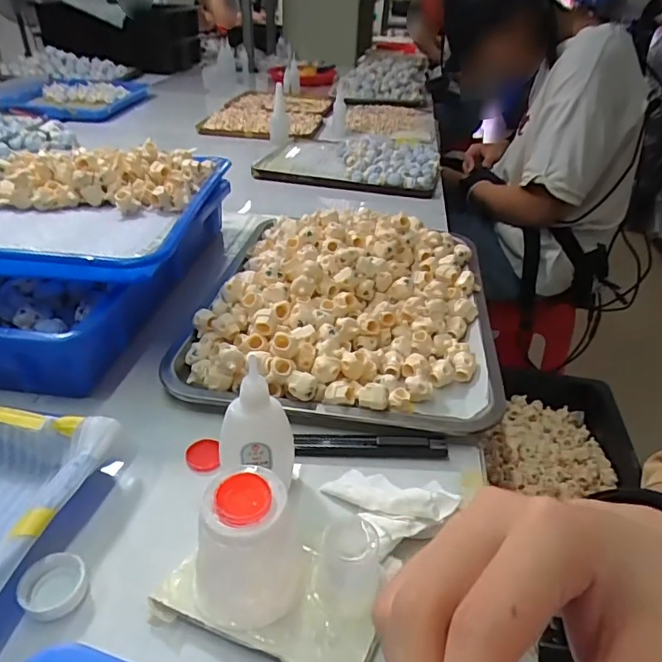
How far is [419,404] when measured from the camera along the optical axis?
1.293ft

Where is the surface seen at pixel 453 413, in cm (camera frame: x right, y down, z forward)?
(9.3, 6.3, 38.9)

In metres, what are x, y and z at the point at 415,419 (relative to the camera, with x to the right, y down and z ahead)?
(0.059, 0.061, 0.355)

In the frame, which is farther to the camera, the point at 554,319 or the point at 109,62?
the point at 109,62

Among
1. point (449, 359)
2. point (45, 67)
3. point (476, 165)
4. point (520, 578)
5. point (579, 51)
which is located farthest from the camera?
point (45, 67)

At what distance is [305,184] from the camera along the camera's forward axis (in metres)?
0.813

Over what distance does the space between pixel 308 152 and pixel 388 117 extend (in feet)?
1.165

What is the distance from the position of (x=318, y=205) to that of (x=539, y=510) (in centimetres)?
76.1

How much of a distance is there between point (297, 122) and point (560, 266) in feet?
1.986

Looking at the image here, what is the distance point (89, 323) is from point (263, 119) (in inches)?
31.36

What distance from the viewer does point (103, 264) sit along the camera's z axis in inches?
14.19

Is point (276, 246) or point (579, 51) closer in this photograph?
point (276, 246)

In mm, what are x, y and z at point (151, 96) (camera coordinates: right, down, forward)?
(-425, -554, 1206)

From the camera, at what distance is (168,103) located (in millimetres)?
1232

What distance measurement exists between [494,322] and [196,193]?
75.6 centimetres

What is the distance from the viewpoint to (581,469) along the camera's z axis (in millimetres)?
657

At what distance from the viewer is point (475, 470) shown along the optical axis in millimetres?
344

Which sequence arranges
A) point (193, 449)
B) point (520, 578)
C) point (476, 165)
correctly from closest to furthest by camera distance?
point (520, 578)
point (193, 449)
point (476, 165)

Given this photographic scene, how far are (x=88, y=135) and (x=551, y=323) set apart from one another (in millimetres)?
1018

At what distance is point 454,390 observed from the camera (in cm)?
41.3

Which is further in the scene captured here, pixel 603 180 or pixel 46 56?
pixel 46 56

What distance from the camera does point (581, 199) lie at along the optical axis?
93.3 cm

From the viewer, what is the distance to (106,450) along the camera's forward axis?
0.310 metres
